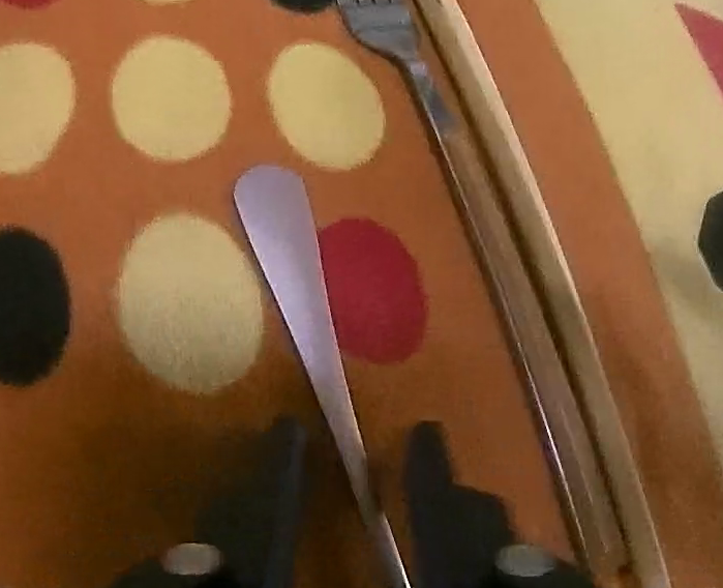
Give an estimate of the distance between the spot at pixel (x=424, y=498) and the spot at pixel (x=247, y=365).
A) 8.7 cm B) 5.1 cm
B)
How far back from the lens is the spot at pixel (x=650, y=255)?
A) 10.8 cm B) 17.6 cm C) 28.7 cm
B)
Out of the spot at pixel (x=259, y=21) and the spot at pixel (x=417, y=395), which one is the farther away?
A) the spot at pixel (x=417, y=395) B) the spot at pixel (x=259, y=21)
B)
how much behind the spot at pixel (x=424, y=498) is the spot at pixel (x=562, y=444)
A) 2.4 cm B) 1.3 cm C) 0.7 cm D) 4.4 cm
D)
